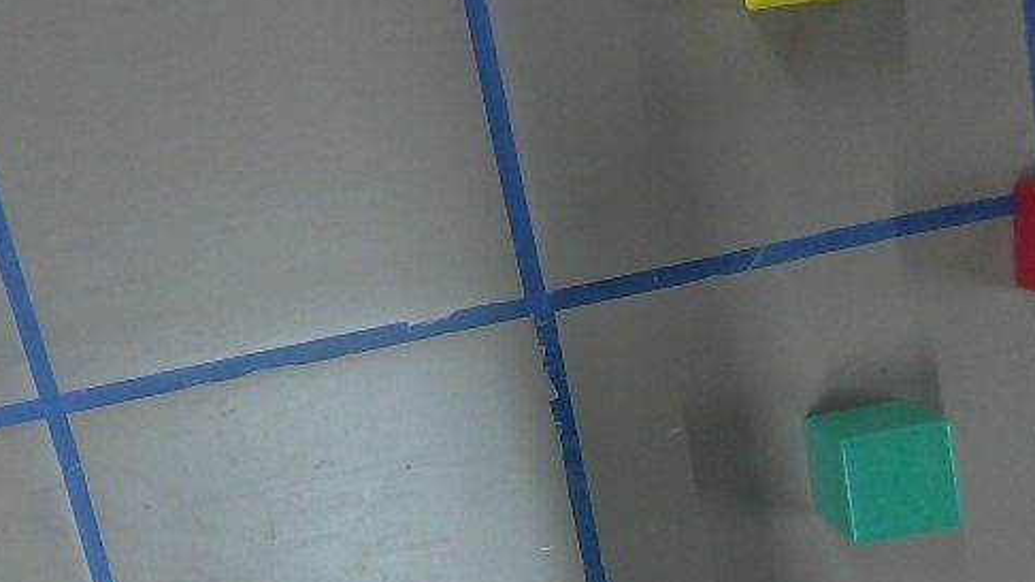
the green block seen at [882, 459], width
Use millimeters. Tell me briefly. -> The width across the green block seen at [882, 459] works out to 63mm.
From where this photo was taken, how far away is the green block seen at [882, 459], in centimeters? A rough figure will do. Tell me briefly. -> Looking through the camera, the green block seen at [882, 459] is about 43cm away.
